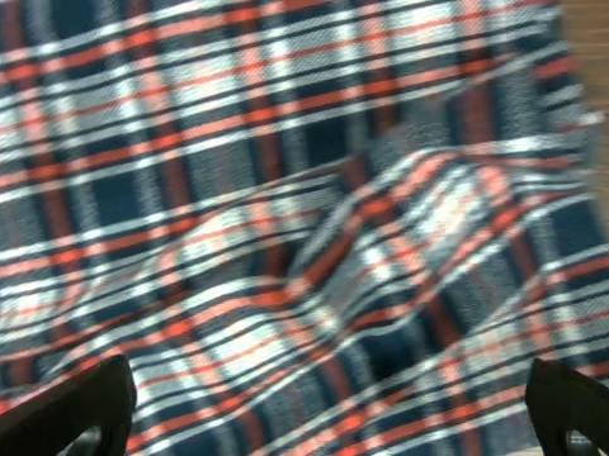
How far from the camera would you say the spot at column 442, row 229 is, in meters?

Maybe 0.169m.

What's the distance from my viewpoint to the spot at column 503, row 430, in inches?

6.9in or so.

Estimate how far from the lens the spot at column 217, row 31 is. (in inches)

About 6.6in from the camera.

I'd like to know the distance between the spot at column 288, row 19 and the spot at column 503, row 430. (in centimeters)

Roughly 19.8cm in a straight line.

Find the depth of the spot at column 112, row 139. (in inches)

Maybe 6.9in.

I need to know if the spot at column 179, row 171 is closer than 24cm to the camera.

yes

